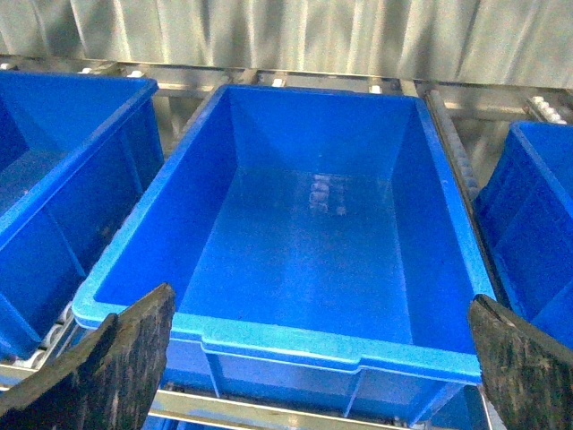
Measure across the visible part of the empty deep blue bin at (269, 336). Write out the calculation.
Real size ~ 34.8 cm
Opposite edges: (129, 217), (486, 273)
Apparent size = sqrt((486 - 129)**2 + (273 - 217)**2) = 361 px
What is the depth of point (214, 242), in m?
0.576
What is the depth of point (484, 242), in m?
0.522
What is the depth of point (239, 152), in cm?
72.1
